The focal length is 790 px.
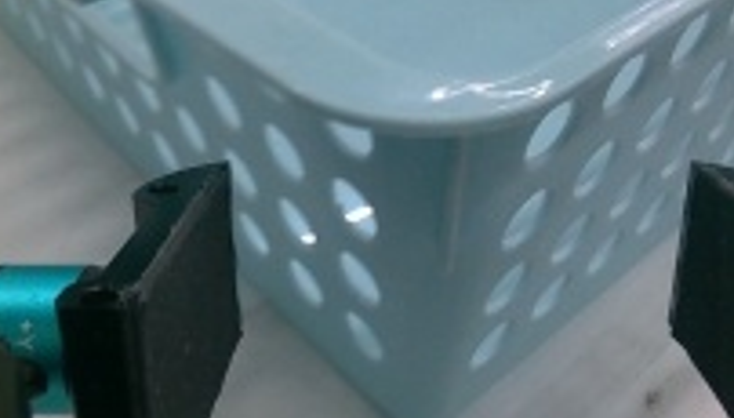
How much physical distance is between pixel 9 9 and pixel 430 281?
0.526 feet

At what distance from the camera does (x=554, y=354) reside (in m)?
0.15

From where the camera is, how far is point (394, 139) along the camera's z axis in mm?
83

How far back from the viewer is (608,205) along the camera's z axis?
0.415ft

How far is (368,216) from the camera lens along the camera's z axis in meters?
0.10

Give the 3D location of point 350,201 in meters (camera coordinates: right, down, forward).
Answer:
(-0.002, -0.001, 0.096)

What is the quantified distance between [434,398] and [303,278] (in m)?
0.03

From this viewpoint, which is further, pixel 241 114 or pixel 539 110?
pixel 241 114

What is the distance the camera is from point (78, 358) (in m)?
0.07

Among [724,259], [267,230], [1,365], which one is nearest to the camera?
[1,365]

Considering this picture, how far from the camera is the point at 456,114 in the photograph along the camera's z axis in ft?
0.25

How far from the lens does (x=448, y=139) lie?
78 millimetres

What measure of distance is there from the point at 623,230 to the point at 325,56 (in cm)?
8.4

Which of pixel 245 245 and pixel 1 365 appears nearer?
pixel 1 365

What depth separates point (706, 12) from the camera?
100 mm

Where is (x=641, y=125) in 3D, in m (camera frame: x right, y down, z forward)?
(0.040, -0.012, 0.113)

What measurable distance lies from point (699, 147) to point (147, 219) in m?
0.11

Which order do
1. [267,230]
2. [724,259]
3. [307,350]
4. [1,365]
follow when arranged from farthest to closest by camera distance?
[307,350], [267,230], [724,259], [1,365]

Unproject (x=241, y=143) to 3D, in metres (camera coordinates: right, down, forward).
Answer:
(-0.018, -0.010, 0.116)

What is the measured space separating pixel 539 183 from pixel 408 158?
0.02 metres

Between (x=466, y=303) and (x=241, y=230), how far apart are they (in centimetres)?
4.8

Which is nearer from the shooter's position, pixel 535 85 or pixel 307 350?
pixel 535 85

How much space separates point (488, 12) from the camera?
241 mm
